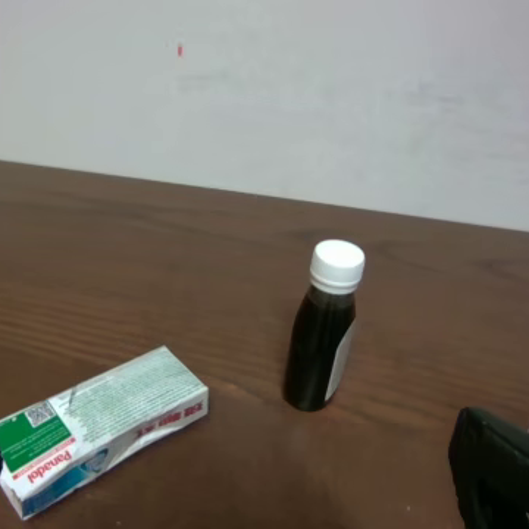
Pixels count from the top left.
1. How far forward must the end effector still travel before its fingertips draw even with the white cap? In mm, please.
169 mm.
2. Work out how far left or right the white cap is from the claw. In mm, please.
Right 69 mm.
